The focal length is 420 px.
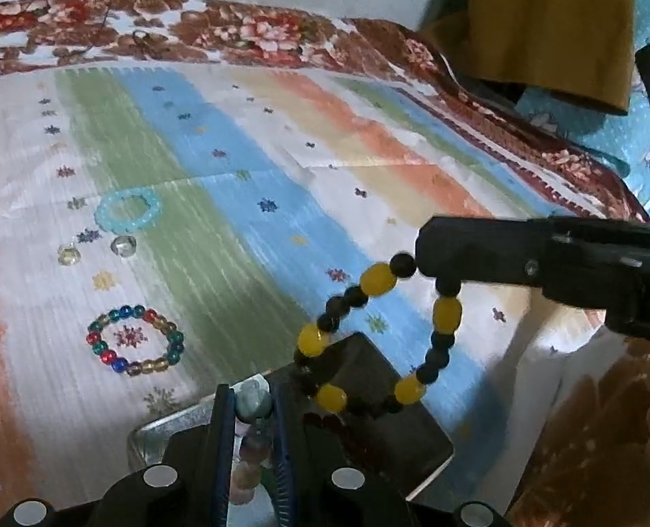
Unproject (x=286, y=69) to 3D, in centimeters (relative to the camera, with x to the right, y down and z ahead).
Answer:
(-7.6, -45.3, 90.5)

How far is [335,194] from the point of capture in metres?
0.509

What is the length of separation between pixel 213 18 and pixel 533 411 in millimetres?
1084

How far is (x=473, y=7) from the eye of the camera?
1.192 meters

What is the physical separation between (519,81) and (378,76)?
1.501 ft

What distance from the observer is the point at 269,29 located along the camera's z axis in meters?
1.002

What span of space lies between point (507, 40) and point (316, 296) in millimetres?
1226

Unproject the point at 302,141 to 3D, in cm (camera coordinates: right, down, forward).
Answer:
(-2.9, -17.8, 59.7)

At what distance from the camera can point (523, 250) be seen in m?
0.122

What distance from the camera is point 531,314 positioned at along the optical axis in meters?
0.439

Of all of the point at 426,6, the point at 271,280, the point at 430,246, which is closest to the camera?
the point at 430,246

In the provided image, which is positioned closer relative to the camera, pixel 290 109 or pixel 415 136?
pixel 290 109

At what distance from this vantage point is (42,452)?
17.6cm

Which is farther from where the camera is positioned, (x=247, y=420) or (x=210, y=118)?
(x=210, y=118)

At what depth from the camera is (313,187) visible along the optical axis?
505 millimetres

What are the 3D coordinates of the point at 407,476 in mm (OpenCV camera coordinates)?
(45, 105, 189)

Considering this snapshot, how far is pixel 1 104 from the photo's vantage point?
45.0 cm

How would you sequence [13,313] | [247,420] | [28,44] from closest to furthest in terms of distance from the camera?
[247,420], [13,313], [28,44]

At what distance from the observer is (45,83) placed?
52.8 centimetres

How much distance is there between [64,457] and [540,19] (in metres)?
1.433

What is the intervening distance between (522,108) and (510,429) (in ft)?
3.932

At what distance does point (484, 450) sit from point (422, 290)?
173 millimetres
